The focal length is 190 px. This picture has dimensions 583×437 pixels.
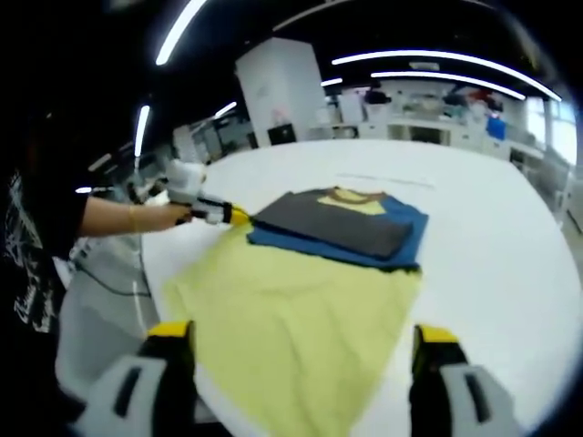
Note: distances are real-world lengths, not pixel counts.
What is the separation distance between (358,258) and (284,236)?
14.1 cm

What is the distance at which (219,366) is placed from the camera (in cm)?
16.9

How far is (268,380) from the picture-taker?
0.15m

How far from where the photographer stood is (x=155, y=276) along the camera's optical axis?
350 millimetres

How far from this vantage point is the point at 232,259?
12.88 inches

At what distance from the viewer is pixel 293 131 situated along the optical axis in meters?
2.63

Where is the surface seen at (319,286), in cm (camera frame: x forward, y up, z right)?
(23.7, -6.7, 2.5)

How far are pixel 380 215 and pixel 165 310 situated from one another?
0.43 m

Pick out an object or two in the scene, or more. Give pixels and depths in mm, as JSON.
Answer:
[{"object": "yellow template", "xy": [291, 328], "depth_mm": 197}]

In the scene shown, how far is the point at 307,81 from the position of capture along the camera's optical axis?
8.599ft

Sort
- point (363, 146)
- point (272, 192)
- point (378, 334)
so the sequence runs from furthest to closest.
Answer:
point (363, 146) > point (272, 192) > point (378, 334)

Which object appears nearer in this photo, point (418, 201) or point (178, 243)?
point (418, 201)

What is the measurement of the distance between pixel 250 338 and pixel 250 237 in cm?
20.8

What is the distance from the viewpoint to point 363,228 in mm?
302

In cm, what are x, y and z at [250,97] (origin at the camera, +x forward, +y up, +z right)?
(273.4, 245.0, -87.4)

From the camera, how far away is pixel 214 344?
0.637ft

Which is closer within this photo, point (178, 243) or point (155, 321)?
point (155, 321)

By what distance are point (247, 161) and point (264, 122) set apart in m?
2.38
